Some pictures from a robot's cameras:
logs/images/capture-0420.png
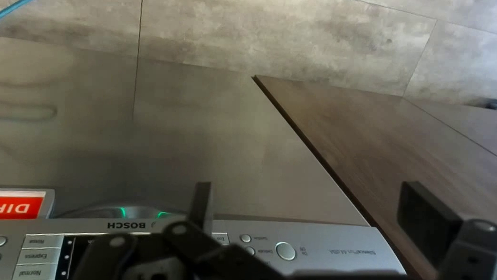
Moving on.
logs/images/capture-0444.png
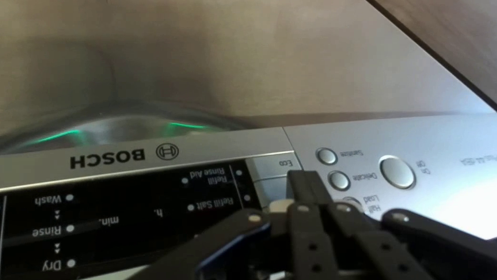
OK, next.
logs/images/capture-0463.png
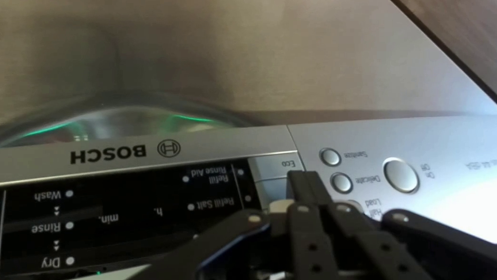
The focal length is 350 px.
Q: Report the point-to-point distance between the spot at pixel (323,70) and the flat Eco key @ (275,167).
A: Approx. 12cm
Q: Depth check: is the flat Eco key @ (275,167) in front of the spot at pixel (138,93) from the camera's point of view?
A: Yes
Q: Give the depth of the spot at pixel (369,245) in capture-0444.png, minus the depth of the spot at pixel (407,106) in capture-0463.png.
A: -16cm
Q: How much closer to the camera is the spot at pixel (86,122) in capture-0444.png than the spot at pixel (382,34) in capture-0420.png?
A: 91cm
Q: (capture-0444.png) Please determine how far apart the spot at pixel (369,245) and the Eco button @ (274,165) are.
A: Approx. 9cm
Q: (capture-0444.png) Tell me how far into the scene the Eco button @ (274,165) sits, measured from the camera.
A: Approx. 19cm
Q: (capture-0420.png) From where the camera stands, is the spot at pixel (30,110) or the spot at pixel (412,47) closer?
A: The spot at pixel (30,110)
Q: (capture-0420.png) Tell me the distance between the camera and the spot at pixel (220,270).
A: Approx. 9cm
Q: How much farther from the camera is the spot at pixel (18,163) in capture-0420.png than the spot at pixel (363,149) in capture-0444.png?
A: 18cm
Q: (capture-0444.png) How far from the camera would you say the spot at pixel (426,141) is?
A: Approx. 23cm
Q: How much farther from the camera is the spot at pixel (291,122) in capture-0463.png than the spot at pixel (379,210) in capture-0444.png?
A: 4cm
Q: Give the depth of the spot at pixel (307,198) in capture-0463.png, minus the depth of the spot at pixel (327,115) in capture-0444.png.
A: -11cm
